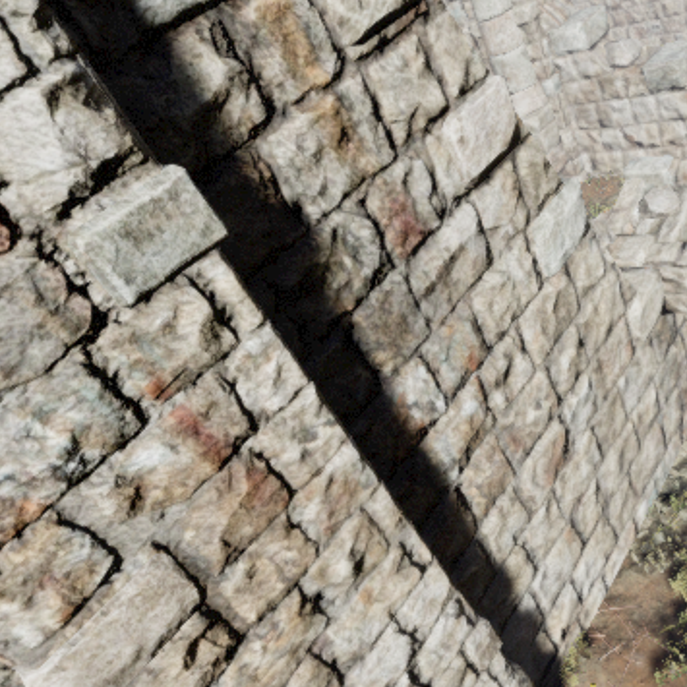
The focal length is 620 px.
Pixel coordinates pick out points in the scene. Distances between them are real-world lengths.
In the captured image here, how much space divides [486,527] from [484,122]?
2603 mm

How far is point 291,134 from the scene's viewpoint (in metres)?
2.73

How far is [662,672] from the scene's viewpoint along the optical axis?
4780mm

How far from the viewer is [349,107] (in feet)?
9.50

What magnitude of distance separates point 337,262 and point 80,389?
1381 millimetres

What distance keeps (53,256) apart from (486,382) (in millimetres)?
2712

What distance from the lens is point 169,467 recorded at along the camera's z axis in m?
2.19

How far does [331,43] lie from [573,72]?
9.41 m

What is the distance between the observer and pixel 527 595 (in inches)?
181

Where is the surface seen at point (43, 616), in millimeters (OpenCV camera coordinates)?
(-891, 825, 2023)

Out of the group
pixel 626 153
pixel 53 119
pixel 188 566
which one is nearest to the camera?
pixel 53 119

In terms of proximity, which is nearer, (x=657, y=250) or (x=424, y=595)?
(x=424, y=595)

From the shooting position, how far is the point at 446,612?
3319 mm

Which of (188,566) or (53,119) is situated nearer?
(53,119)

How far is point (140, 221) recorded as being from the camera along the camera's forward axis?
1.98 m

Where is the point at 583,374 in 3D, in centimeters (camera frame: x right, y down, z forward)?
(189, 24, 465)

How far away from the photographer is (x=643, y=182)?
6.20 metres

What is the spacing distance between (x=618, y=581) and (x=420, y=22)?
5041 millimetres

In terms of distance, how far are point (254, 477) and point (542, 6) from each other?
10.7m

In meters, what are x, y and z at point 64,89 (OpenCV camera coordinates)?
(-0.76, -0.71, 1.81)

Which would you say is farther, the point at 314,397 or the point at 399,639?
the point at 399,639

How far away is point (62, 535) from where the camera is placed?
202 cm

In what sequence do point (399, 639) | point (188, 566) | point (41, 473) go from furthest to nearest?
point (399, 639), point (188, 566), point (41, 473)
